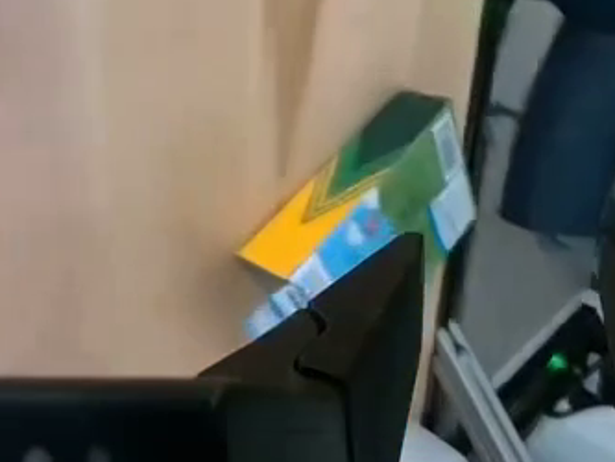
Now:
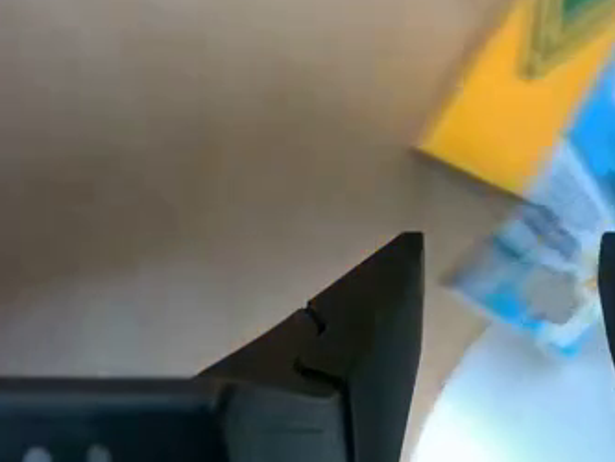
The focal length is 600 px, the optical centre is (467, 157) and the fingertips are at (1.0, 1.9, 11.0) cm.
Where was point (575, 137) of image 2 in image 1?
[321, 252]
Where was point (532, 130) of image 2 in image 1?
[300, 247]
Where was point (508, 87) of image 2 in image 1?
[292, 226]
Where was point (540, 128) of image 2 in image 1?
[304, 247]
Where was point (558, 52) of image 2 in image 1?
[321, 211]
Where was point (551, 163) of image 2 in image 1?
[306, 264]
